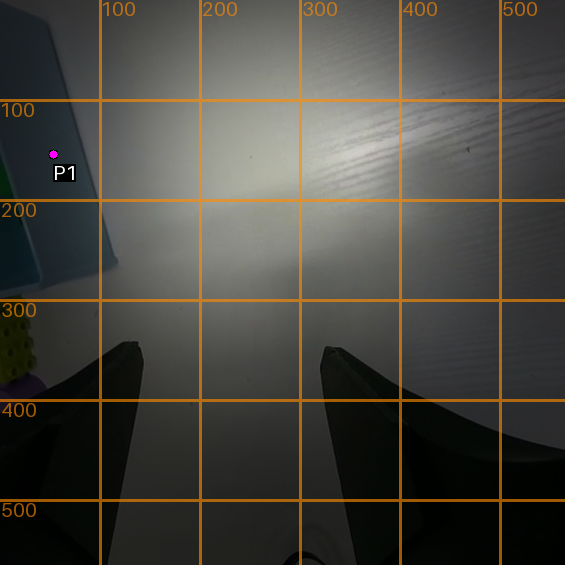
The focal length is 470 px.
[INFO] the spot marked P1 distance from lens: 28 cm
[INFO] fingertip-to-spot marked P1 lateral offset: left: 11 cm
